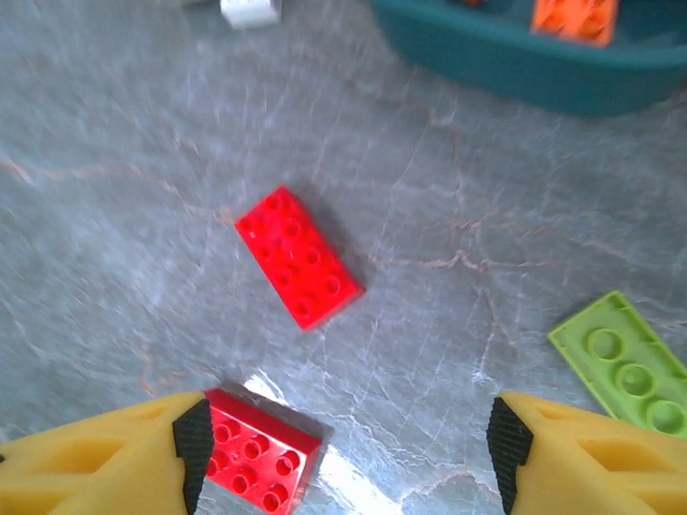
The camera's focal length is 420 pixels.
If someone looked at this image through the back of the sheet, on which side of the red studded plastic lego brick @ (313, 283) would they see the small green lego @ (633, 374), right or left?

left

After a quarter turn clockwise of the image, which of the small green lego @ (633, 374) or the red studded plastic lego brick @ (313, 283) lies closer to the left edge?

the small green lego

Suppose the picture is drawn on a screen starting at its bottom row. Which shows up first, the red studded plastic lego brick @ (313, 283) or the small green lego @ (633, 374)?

the small green lego

